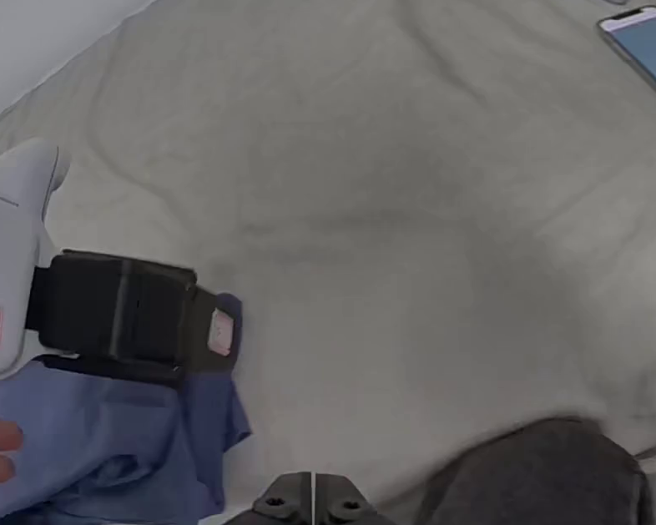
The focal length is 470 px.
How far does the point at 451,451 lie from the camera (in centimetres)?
23.5

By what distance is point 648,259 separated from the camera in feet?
0.76

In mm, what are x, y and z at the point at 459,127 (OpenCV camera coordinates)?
(99, -102, 341)

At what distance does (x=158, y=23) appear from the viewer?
834mm

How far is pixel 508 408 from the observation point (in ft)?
0.76

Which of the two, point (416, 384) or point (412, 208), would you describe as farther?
point (412, 208)

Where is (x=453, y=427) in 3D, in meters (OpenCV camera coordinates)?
(0.068, 0.088, 0.240)

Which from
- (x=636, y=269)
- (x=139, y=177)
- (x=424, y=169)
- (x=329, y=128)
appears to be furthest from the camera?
(x=139, y=177)

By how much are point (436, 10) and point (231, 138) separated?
0.812 ft

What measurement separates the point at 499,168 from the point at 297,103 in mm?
216

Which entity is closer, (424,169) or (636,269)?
(636,269)

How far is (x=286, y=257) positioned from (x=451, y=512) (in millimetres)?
209

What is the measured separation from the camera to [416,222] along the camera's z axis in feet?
1.03

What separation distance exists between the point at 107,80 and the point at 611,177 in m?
0.79

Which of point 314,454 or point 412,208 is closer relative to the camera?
point 314,454

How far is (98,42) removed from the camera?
1.00m

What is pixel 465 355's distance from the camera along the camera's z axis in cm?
25.4

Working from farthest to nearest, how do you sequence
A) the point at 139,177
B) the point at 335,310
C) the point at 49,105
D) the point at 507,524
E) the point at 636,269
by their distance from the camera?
the point at 49,105 > the point at 139,177 > the point at 335,310 > the point at 636,269 > the point at 507,524

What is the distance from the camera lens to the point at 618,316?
0.23m

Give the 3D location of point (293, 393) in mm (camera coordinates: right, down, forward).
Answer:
(-21, 82, 289)

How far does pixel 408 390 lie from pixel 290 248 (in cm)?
14.0

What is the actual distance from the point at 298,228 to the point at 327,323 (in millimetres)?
85

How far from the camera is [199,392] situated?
0.29m
